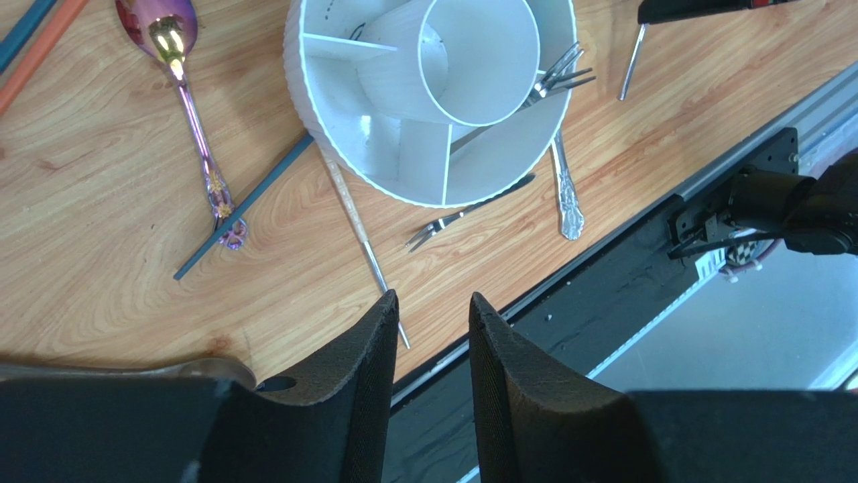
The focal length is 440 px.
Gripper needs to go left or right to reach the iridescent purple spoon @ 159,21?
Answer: left
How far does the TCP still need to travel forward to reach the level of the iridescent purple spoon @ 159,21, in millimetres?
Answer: 154 millimetres
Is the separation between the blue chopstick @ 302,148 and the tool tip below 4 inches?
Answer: no
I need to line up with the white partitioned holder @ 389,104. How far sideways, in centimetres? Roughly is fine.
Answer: 3 centimetres to the left
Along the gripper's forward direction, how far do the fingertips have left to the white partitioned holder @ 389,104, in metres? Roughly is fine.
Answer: 0.14 metres
